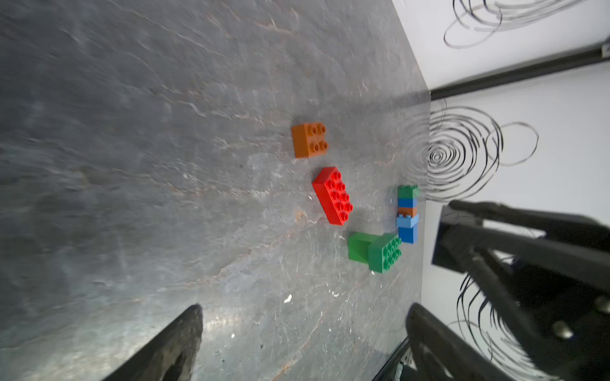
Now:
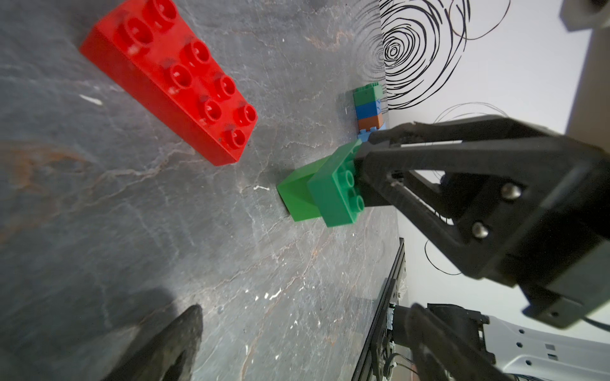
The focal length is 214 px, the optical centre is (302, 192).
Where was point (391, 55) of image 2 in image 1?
[434, 159]
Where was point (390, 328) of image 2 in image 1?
[398, 380]
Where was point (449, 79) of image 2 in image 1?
[482, 189]
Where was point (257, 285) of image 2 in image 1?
[331, 285]
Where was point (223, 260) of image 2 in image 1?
[323, 265]
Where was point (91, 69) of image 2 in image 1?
[312, 188]
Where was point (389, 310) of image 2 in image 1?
[399, 365]
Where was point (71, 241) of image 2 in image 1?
[298, 239]
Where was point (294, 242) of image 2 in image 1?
[349, 272]
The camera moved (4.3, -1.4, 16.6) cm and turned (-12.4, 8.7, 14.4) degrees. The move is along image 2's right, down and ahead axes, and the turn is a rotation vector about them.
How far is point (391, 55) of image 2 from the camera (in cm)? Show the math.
In image 1: (434, 159)
Lens distortion: small, but non-square pixels can throw off triangulation
Depth ≈ 60.6 cm
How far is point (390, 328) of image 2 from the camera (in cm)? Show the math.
In image 1: (398, 380)
Lens distortion: small, but non-square pixels can throw off triangulation
Depth ≈ 38.3 cm
